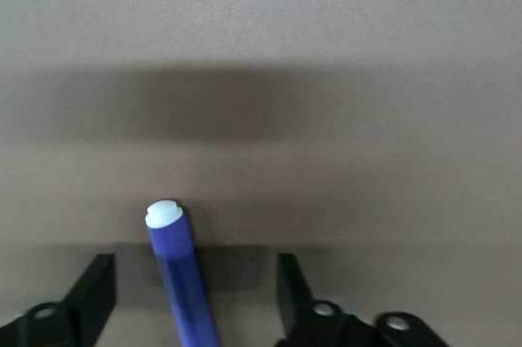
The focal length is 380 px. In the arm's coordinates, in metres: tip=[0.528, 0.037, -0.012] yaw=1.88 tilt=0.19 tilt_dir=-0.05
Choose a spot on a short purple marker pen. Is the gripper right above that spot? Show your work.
Short purple marker pen: at (167, 225)
Going straight down, the gripper lands at: (195, 269)
Error right in the image ~ -0.007 m
Error up in the image ~ 0.030 m
Image right, in the arm's axes = (cos(yaw), sin(yaw)) = (cos(1.88), sin(1.88)) = (-0.304, 0.953)
Image up, in the arm's axes = (-sin(yaw), cos(yaw)) = (-0.953, -0.304)
Move = error right * image right + error up * image up = -0.007 * (-0.304, 0.953) + 0.030 * (-0.953, -0.304) = (-0.026, -0.016) m
New position = tip + move = (0.528, 0.037) + (-0.026, -0.016) = (0.502, 0.021) m
Distance to move = sqrt((-0.026)**2 + (-0.016)**2) = 0.031 m
Lined up (within 0.02 m)? 0.031 >= 0.02, so no
